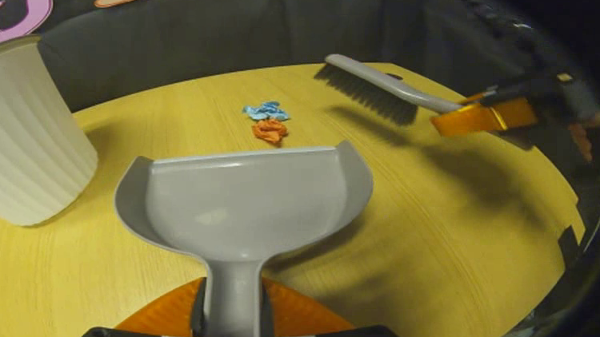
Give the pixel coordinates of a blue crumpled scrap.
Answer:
(266, 111)

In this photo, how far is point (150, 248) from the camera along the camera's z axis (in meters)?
0.187

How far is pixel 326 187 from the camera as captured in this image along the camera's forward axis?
228 mm

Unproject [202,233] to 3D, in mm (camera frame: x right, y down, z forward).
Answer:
(-76, 59, 185)

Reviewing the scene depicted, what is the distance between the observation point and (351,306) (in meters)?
0.167

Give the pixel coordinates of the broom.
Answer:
(377,89)

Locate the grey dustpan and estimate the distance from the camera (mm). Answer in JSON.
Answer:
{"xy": [245, 200], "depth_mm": 213}

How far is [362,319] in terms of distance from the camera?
0.520ft

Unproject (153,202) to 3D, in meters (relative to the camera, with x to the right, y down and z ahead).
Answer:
(-0.130, 0.033, 0.199)

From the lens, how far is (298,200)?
0.216m

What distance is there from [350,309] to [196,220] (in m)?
0.150

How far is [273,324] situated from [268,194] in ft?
0.469

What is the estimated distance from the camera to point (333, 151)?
25.6 cm

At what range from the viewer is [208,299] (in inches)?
3.89

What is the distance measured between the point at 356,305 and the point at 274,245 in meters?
0.086

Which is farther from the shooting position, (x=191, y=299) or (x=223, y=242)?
(x=223, y=242)

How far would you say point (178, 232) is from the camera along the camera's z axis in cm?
18.2

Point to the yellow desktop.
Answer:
[469, 220]

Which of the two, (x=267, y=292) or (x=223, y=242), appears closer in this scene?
(x=267, y=292)

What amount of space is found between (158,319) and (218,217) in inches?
4.97
